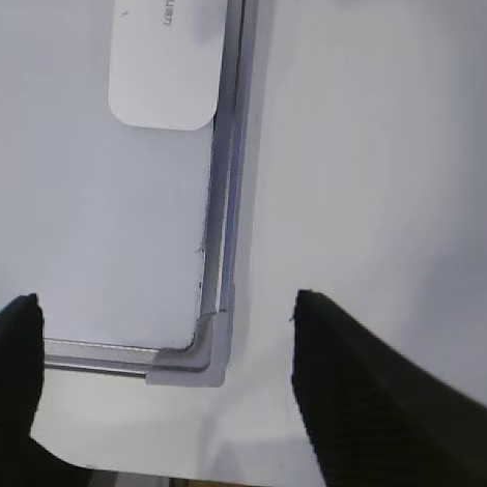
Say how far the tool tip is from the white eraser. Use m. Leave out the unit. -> 0.202
